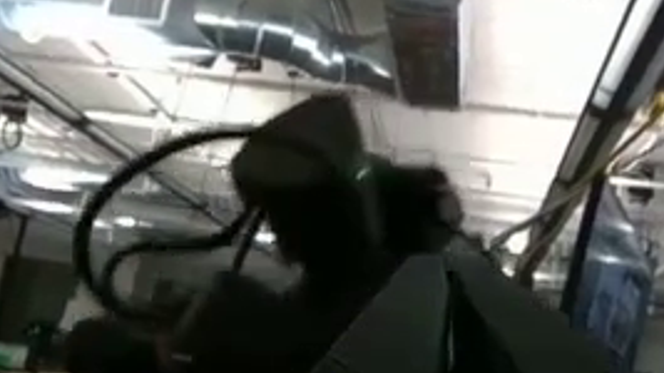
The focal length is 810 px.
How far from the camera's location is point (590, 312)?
1.06 meters

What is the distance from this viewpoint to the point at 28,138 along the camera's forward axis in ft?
15.15

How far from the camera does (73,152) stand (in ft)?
15.24

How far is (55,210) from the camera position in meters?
4.58

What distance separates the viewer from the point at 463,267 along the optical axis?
0.10 m

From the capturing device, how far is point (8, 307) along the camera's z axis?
441.1 centimetres

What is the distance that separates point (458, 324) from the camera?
0.09 meters

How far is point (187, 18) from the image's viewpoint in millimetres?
2887
